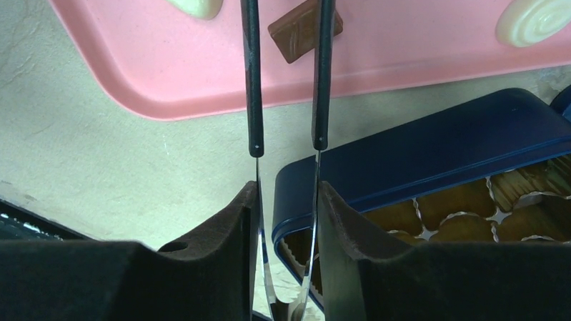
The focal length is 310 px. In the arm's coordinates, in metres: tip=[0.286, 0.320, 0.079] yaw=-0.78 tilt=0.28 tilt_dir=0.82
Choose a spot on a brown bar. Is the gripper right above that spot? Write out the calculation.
Brown bar: pixel (293, 31)
Spot straight below the gripper: (289, 118)
Error right in the image ≈ 0.001 m
Error up in the image ≈ 0.060 m
Image right, in the arm's axes = (cos(yaw), sin(yaw)) = (cos(-0.78), sin(-0.78)) = (0.711, -0.703)
Image up, in the arm's axes = (-sin(yaw), cos(yaw)) = (0.703, 0.711)
Move = error right × image right + error up × image up = 0.001 × (0.711, -0.703) + 0.060 × (0.703, 0.711) = (0.043, 0.042) m
Target = tip + move = (0.286, 0.320) + (0.043, 0.042) = (0.329, 0.362) m
Length of the move = √(0.043² + 0.042²) = 0.060 m
Lined up (within 0.02 m)? 0.060 ≥ 0.02, so no
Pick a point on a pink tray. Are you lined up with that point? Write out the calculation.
Pink tray: pixel (162, 56)
Spot straight below the gripper: (289, 118)
Error right in the image ≈ -0.073 m
Error up in the image ≈ 0.042 m
Image right, in the arm's axes = (cos(yaw), sin(yaw)) = (cos(-0.78), sin(-0.78)) = (0.711, -0.703)
Image up, in the arm's axes = (-sin(yaw), cos(yaw)) = (0.703, 0.711)
Move = error right × image right + error up × image up = -0.073 × (0.711, -0.703) + 0.042 × (0.703, 0.711) = (-0.022, 0.081) m
Target = tip + move = (0.286, 0.320) + (-0.022, 0.081) = (0.264, 0.401) m
Length of the move = √((-0.022)² + 0.081²) = 0.084 m
Lined up (within 0.02 m)? 0.084 ≥ 0.02, so no
